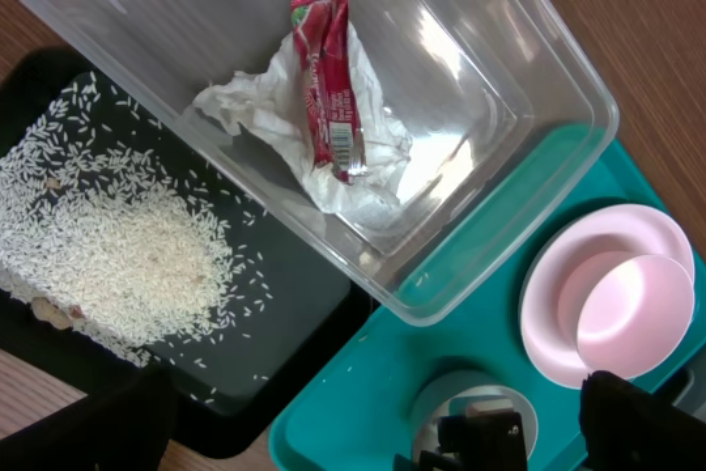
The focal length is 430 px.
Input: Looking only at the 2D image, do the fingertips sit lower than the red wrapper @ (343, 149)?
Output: yes
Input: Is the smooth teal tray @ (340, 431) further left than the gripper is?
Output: yes
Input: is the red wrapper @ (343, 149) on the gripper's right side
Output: no
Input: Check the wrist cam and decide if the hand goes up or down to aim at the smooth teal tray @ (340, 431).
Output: down
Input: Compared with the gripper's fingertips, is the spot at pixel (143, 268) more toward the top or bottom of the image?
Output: top
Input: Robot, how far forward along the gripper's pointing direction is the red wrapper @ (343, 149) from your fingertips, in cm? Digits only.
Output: 20.7
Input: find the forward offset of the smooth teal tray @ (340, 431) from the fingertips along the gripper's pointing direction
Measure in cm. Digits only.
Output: 20.4
